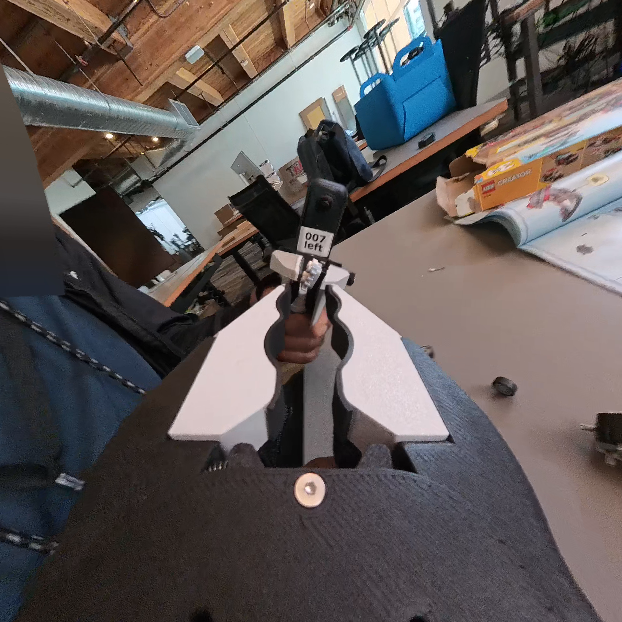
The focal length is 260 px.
please estimate depth for pixel (395,335) -> 9.7 centimeters
So how far is pixel (305,504) from pixel (395,335)? -> 6.3 centimeters
Which object, pixel (32,15) or pixel (23,441), has more distance to the camera? -> Pixel (32,15)
Next: pixel (10,323) or pixel (496,187), which is closer to the camera? -> Pixel (10,323)
What's the depth to pixel (305,504)? -> 5.2 centimeters
